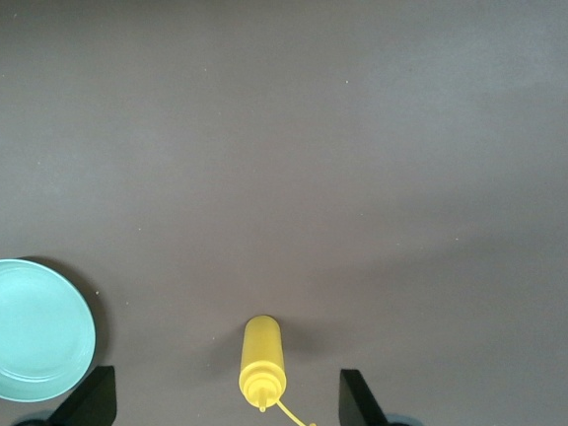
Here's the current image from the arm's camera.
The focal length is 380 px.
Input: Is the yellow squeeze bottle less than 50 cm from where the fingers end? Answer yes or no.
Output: Yes
